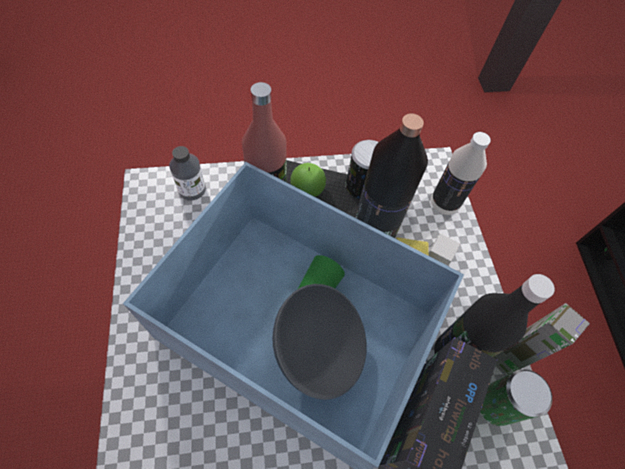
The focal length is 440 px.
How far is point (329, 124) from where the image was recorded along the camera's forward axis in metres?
2.030

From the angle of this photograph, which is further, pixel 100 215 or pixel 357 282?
pixel 100 215

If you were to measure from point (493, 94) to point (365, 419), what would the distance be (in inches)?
77.22

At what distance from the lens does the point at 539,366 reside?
5.002ft

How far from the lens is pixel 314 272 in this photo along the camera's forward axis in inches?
30.35

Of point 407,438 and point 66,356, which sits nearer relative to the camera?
point 407,438

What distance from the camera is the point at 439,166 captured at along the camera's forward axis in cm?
98.5

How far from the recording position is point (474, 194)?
6.160 ft

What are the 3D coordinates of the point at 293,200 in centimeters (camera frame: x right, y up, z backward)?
(-3.3, 5.8, -75.2)

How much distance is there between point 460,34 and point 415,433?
7.940 feet

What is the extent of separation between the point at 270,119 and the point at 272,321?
350 mm

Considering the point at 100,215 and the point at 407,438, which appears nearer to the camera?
the point at 407,438

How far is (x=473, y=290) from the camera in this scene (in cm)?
83.9

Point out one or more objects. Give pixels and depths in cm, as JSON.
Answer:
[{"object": "can", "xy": [516, 398], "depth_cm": 62.5}, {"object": "block", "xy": [444, 249], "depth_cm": 84.0}, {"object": "box", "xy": [441, 410], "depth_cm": 52.8}, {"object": "bottle", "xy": [498, 317], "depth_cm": 57.9}]

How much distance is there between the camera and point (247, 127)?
78.56 inches

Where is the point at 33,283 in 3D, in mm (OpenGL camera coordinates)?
(-1003, -175, -1573)

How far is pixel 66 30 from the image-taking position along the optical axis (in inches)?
88.76

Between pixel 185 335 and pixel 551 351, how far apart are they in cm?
58.0
